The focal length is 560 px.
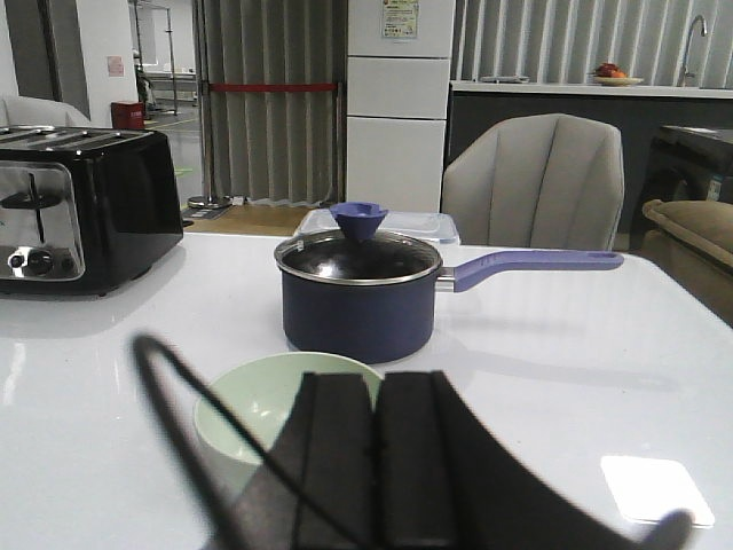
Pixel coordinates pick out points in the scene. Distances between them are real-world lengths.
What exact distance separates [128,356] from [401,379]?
50.0 cm

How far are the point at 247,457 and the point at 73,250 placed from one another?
38.0 centimetres

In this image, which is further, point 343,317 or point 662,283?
point 662,283

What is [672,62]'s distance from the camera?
3537 mm

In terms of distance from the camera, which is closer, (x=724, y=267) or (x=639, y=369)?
(x=639, y=369)

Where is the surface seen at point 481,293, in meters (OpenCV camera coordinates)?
(0.153, 0.041, 0.725)

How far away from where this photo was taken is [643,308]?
2.282ft

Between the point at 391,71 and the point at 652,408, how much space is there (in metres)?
2.900

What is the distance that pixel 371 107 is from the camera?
322.0cm

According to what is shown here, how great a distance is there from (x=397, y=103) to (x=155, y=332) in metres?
2.793

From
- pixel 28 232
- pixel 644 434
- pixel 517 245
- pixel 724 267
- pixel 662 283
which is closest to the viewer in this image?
pixel 644 434

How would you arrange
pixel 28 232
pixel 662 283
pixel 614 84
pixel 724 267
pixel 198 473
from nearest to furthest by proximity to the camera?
pixel 198 473
pixel 28 232
pixel 662 283
pixel 724 267
pixel 614 84

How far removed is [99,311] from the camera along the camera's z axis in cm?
64.7

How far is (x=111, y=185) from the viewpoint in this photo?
658 mm

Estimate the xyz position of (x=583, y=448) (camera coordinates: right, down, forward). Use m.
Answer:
(0.169, 0.143, 0.435)

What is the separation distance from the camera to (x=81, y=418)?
0.456m

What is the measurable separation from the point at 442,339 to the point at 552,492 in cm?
52.9

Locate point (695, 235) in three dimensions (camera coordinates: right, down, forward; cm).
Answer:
(84.3, -6.7, 144.1)

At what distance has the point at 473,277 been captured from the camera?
572 mm

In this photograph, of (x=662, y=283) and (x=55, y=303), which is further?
(x=662, y=283)

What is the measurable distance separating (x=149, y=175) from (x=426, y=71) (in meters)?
2.613

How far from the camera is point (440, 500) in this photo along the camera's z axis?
0.268 ft

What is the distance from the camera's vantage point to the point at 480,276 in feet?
1.875
